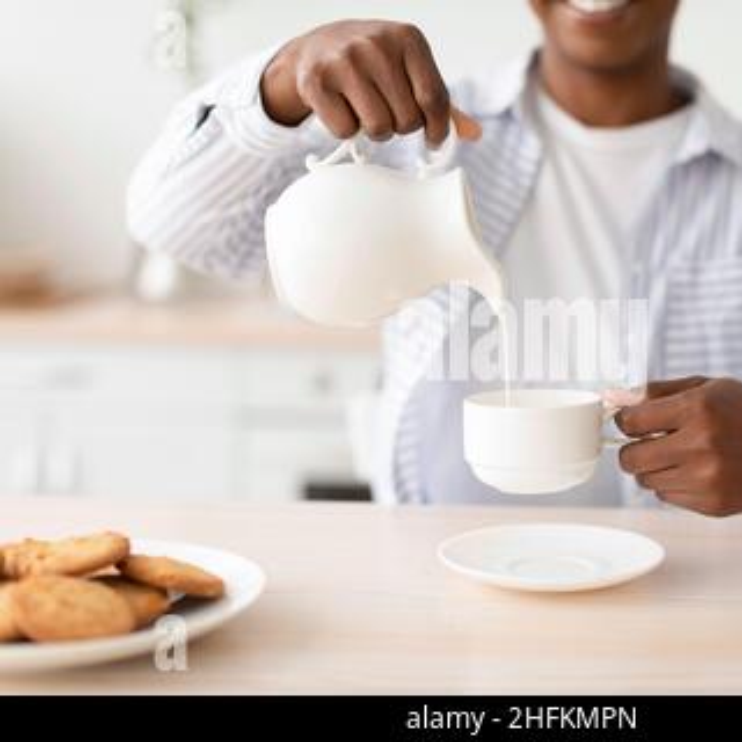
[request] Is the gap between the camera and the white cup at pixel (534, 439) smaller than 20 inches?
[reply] No
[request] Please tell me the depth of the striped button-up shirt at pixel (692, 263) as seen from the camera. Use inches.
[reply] Approximately 80.7 inches
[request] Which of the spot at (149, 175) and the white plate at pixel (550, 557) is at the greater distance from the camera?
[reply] The spot at (149, 175)
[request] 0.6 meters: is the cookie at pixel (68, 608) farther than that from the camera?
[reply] Yes
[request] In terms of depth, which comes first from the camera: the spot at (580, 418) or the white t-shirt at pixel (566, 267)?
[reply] The spot at (580, 418)
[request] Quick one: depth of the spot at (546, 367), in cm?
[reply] Approximately 194.0 centimeters
